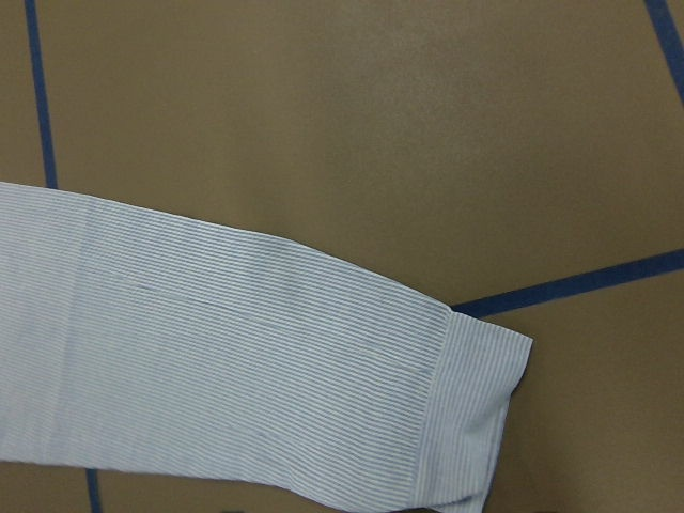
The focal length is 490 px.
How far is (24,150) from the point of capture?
361mm

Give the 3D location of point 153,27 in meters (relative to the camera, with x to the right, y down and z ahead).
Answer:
(-0.132, -0.158, 0.343)

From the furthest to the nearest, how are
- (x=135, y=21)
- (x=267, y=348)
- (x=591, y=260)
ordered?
1. (x=135, y=21)
2. (x=267, y=348)
3. (x=591, y=260)

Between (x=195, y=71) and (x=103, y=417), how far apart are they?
0.236 metres

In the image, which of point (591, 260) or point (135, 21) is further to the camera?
point (135, 21)

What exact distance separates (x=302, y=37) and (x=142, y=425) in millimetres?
266

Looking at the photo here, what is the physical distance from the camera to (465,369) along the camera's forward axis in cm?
26.1

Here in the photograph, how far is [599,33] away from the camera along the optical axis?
0.267 meters

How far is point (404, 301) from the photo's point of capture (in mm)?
276

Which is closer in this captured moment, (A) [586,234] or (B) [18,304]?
(A) [586,234]

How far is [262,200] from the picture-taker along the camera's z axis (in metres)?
0.308

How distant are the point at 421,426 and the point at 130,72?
0.987 ft

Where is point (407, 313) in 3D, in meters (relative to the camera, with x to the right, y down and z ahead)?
(0.036, 0.033, 0.275)

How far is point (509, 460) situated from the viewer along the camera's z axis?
0.259 meters

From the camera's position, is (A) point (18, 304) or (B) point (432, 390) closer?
(B) point (432, 390)

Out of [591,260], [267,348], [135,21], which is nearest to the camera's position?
[591,260]

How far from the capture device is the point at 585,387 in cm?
25.3

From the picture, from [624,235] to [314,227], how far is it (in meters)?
0.168

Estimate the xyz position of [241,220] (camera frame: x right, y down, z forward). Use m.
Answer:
(-0.064, -0.022, 0.311)

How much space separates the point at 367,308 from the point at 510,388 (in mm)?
86

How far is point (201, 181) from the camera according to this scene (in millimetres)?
321

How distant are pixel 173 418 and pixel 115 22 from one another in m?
0.277

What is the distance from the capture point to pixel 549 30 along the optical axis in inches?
10.79
